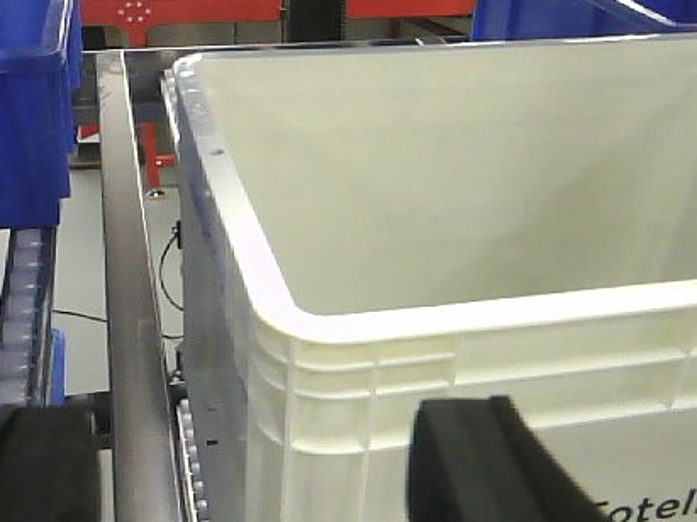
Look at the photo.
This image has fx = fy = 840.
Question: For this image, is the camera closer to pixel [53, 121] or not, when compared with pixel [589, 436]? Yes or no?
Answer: no

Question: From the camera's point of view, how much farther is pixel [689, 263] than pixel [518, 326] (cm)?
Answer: about 34.9 cm

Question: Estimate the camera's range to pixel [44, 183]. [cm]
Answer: about 73.4 cm

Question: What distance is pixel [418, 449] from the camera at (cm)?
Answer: about 11.0 cm

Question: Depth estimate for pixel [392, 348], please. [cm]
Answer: about 27.5 cm

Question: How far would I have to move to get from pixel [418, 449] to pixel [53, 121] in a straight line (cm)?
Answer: about 67.2 cm

